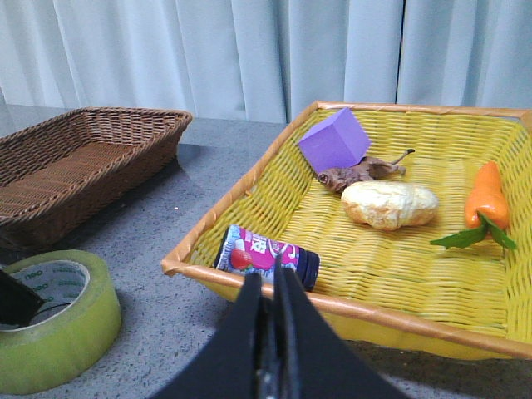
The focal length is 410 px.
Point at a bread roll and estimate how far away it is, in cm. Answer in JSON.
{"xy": [385, 204], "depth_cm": 39.8}
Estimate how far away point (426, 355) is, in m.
0.304
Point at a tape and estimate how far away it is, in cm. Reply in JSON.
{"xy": [75, 328], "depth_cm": 29.8}
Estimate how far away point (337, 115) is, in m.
0.507
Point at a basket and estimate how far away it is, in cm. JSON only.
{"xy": [391, 290], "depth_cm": 35.4}
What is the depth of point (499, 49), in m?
0.604
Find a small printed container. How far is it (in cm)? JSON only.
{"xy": [246, 253], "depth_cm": 32.0}
